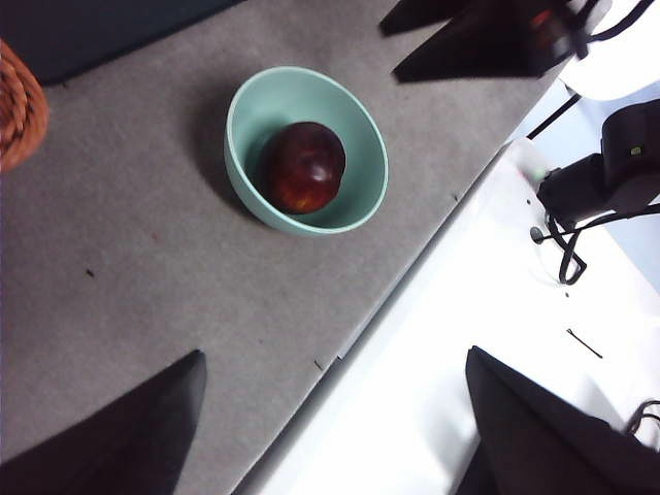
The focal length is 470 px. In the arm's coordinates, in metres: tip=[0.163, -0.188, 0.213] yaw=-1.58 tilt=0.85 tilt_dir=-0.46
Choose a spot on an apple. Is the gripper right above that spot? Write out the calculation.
Apple: at (301, 167)
Where the gripper would land: (196, 407)
Gap right in the image ≈ 0.041 m
Gap up in the image ≈ 0.146 m
Image right, in the arm's axes = (cos(yaw), sin(yaw)) = (cos(-1.58), sin(-1.58)) = (-0.009, -1.000)
Image up, in the arm's axes = (-sin(yaw), cos(yaw)) = (1.000, -0.009)
Move = gap right × image right + gap up × image up = 0.041 × (-0.009, -1.000) + 0.146 × (1.000, -0.009) = (0.146, -0.042) m
New position = tip + move = (0.163, -0.188) + (0.146, -0.042) = (0.309, -0.230) m
Distance to move = √(0.146² + (-0.042)²) = 0.152 m
Lined up (within 0.02 m)? 0.152 ≥ 0.02, so no
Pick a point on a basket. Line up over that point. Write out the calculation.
Basket: at (24, 107)
Where the gripper would land: (196, 407)
Gap right in the image ≈ -0.109 m
Gap up in the image ≈ 0.129 m
Image right, in the arm's axes = (cos(yaw), sin(yaw)) = (cos(-1.58), sin(-1.58)) = (-0.009, -1.000)
Image up, in the arm's axes = (-sin(yaw), cos(yaw)) = (1.000, -0.009)
Move = gap right × image right + gap up × image up = -0.109 × (-0.009, -1.000) + 0.129 × (1.000, -0.009) = (0.130, 0.108) m
New position = tip + move = (0.163, -0.188) + (0.130, 0.108) = (0.293, -0.080) m
Distance to move = √(0.130² + 0.108²) = 0.169 m
Lined up before moving (within 0.02 m)? 0.169 ≥ 0.02, so no
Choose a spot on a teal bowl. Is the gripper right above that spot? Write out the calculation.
Teal bowl: at (281, 97)
Where the gripper would land: (196, 407)
Gap right in the image ≈ 0.030 m
Gap up in the image ≈ 0.214 m
Image right, in the arm's axes = (cos(yaw), sin(yaw)) = (cos(-1.58), sin(-1.58)) = (-0.009, -1.000)
Image up, in the arm's axes = (-sin(yaw), cos(yaw)) = (1.000, -0.009)
Move = gap right × image right + gap up × image up = 0.030 × (-0.009, -1.000) + 0.214 × (1.000, -0.009) = (0.214, -0.032) m
New position = tip + move = (0.163, -0.188) + (0.214, -0.032) = (0.377, -0.220) m
Distance to move = √(0.214² + (-0.032)²) = 0.216 m
Lined up (within 0.02 m)? 0.216 ≥ 0.02, so no
